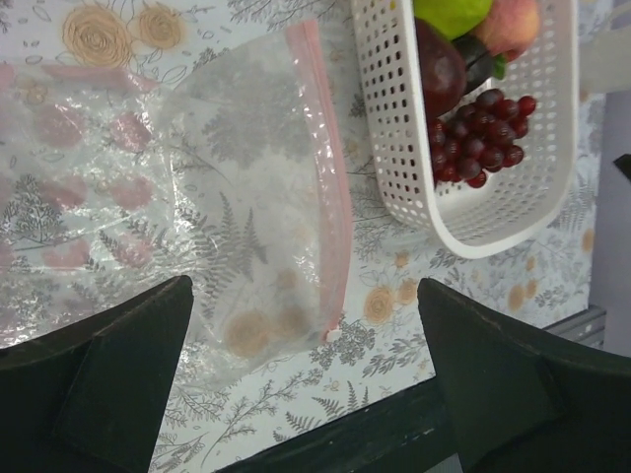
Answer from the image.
Which half of the photo should I crop off to remove the green fruit seen at (455, 19), right or left?
Right
If this photo were flipped top-to-bottom, on which side of centre would the dark purple round fruit seen at (469, 168) be: right or left?
Right
Suppose a robot drags the green fruit seen at (455, 19) a little to the left. Relative to the image, is that toward the centre or away from the centre?
Toward the centre
Using top-left origin pixel coordinates, which of the green fruit seen at (455, 19) or the dark purple round fruit seen at (469, 168) has the maximum vertical coordinate?
The dark purple round fruit
